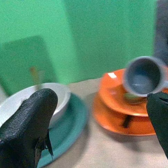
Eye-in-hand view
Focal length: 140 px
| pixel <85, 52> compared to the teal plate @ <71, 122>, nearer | The teal plate @ <71, 122>. |
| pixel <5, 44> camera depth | 0.42 m. |
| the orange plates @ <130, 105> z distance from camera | 0.31 m. |
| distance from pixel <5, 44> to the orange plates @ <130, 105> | 0.39 m. |
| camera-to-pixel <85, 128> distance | 0.30 m. |
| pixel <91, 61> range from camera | 0.45 m. |
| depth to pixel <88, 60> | 0.45 m. |
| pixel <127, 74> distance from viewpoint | 0.31 m. |
